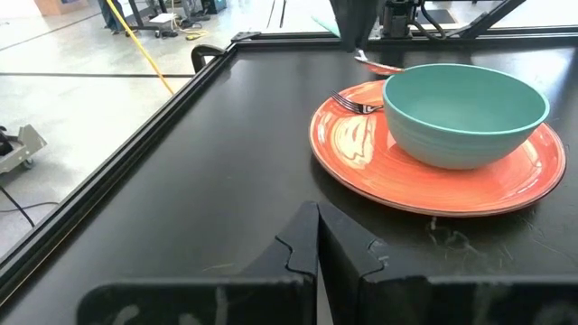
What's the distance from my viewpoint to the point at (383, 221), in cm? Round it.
28 cm
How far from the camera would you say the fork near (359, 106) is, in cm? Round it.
40 cm
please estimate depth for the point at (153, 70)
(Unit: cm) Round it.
272 cm
